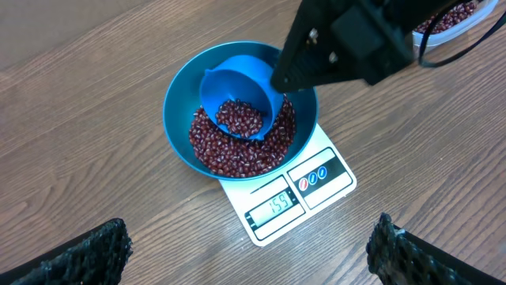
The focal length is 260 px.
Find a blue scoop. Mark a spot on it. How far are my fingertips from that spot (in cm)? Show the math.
Where the fingertips would meet: at (251, 234), depth ~ 9.5 cm
Blue scoop: at (238, 80), depth ~ 27.6 cm
Ahead = object depth - fingertip depth = 27.6 - 9.5 = 18.1 cm
Right of the fingertips ~ -1.6 cm
Down from the fingertips ~ -10.1 cm
Distance = sqrt(ahead**2 + right**2 + down**2) = sqrt(18.1**2 + (-1.6)**2 + (-10.1)**2) = 20.8 cm
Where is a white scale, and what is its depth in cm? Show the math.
Location: (277, 200)
Edge pixels: (238, 215), (341, 156)
Size in pixels = sqrt((341 - 238)**2 + (215 - 156)**2) = 119 px
Physical size ~ 15.1 cm
Depth = focal length * physical size / size in pixels = 260 * 15.1 / 119 = 33.0 cm
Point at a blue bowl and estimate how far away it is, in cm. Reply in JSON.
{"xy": [182, 103], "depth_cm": 30.7}
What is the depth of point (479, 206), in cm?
32.1
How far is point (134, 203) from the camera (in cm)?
34.6
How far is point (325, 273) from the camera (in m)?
0.304
